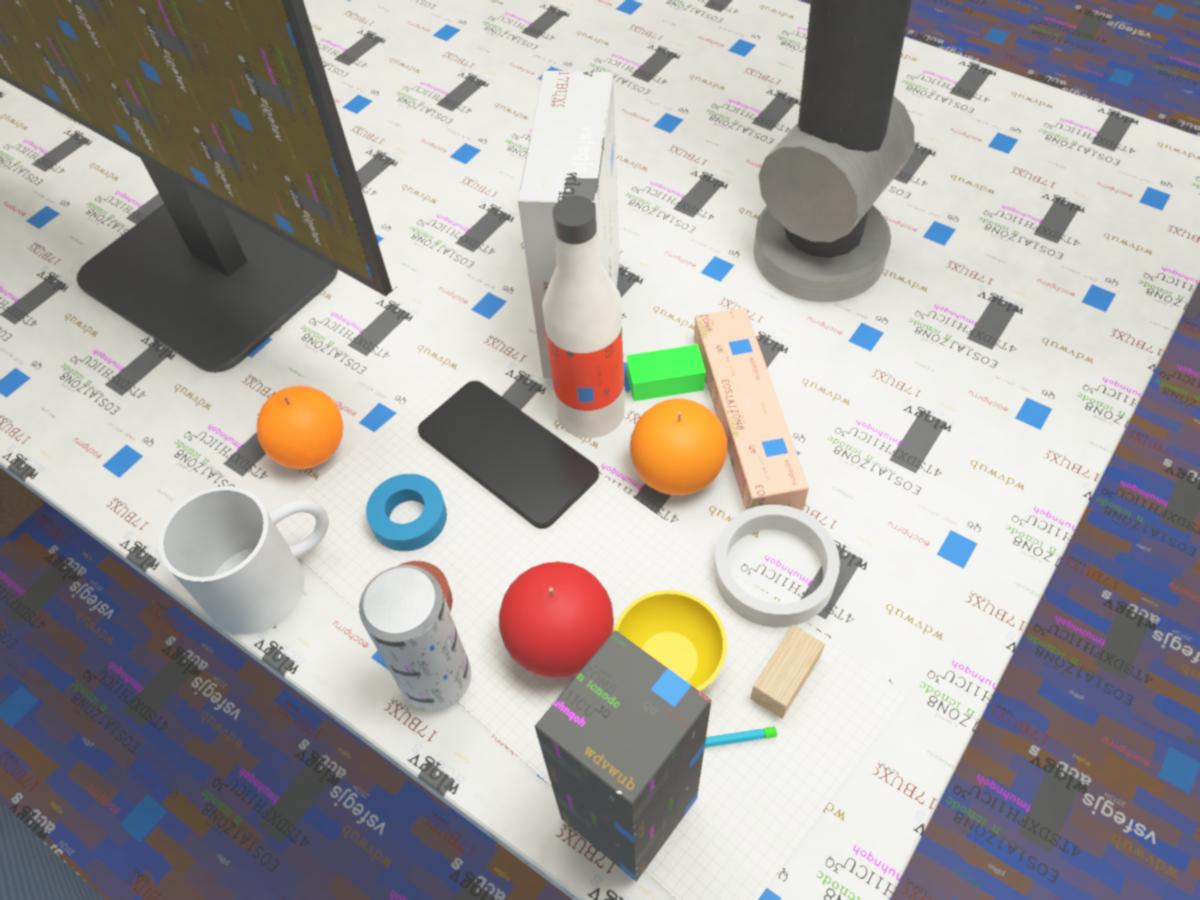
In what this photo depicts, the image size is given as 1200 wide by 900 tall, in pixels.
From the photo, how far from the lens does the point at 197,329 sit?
93.7cm

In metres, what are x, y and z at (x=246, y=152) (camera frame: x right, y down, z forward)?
(-0.257, -0.217, 0.732)

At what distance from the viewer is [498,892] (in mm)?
1443

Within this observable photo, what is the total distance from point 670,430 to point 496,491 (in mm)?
155

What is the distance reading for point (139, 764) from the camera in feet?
5.146

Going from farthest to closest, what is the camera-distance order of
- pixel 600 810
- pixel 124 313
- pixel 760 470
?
pixel 124 313
pixel 760 470
pixel 600 810

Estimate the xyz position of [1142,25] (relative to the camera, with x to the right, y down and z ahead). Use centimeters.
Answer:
(135.1, -105.7, 250.3)

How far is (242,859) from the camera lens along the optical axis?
4.865ft

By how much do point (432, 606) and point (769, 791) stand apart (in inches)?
10.48

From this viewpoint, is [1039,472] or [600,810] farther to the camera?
[1039,472]

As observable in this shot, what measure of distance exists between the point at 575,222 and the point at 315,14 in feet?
2.444

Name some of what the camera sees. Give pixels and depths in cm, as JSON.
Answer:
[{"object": "mug", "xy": [226, 542], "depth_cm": 78.9}]

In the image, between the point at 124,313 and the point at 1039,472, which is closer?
the point at 1039,472

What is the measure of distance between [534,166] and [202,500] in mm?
347

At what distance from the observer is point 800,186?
84.9cm

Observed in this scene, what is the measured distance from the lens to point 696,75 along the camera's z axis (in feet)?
3.714

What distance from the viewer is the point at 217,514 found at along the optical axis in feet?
2.490

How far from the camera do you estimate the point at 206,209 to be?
2.990 feet
